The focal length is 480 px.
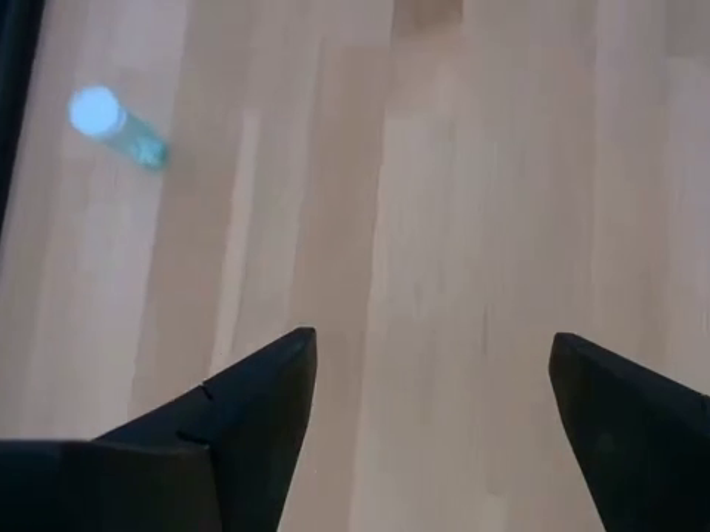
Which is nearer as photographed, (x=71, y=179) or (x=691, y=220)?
(x=691, y=220)

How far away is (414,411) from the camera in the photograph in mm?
291

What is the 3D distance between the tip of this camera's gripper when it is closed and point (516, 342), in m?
0.204

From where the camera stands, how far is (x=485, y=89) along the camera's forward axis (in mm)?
318

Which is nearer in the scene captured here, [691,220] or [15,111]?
[691,220]

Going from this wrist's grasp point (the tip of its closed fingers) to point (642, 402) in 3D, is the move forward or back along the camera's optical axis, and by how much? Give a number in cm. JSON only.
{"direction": "back", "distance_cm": 4.0}

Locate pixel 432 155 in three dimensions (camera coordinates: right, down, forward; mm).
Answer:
(52, -73, 314)

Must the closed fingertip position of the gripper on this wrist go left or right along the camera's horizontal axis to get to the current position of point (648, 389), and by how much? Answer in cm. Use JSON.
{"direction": "right", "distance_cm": 2.7}

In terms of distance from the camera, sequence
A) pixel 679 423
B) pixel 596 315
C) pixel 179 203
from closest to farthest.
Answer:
pixel 679 423 < pixel 596 315 < pixel 179 203

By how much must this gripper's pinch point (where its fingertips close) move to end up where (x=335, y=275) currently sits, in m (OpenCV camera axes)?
(-0.031, -0.014, 0.199)

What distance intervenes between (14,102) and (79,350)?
17.2cm

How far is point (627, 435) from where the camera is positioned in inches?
2.86

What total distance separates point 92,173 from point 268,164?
117 millimetres

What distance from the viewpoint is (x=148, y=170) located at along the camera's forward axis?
0.327 metres

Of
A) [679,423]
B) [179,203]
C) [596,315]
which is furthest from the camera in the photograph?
[179,203]

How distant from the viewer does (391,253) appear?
306mm

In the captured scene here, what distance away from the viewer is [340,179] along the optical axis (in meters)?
0.316

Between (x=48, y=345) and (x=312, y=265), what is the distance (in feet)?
0.572

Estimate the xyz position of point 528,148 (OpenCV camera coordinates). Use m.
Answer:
(0.115, -0.078, 0.309)

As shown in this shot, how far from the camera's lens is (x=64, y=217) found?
327 millimetres

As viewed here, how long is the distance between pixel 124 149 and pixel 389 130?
0.535 ft

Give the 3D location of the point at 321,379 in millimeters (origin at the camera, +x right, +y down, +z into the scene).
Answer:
(-20, 70, 298)

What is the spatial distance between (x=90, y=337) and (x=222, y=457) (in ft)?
0.955

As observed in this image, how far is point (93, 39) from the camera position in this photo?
0.345 meters

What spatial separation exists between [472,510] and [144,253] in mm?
261

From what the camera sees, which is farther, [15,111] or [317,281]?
[15,111]

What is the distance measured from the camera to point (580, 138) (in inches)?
12.12
